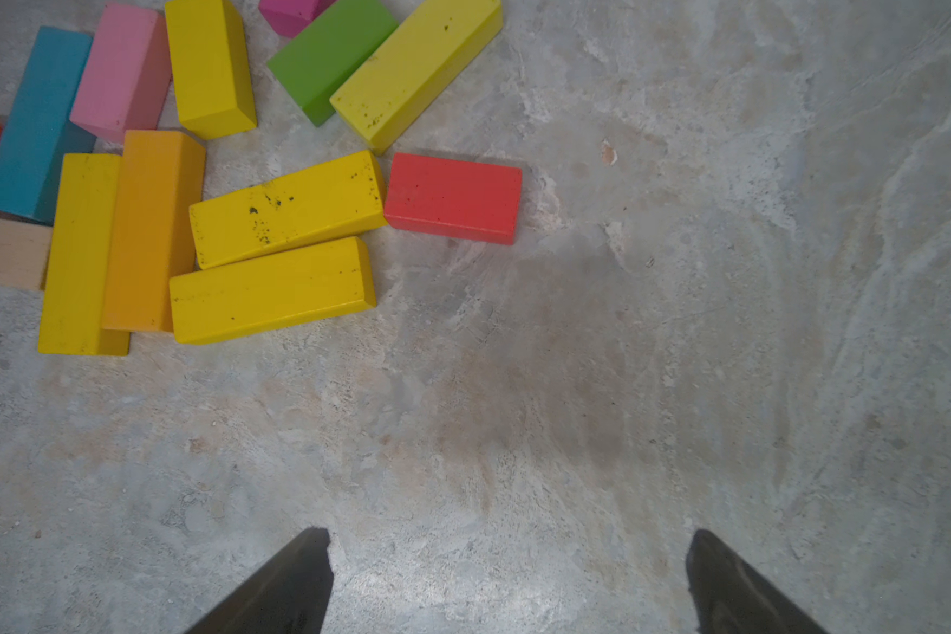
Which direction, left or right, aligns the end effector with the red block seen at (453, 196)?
The lateral correction needed for the red block seen at (453, 196) is to the left.
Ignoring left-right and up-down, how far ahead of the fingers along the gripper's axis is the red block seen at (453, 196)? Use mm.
To be level with the red block seen at (453, 196), the gripper must still advance 113 mm.
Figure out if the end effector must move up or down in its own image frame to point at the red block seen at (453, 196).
For the jaws to point directly at the red block seen at (453, 196), the camera frame direction is up.
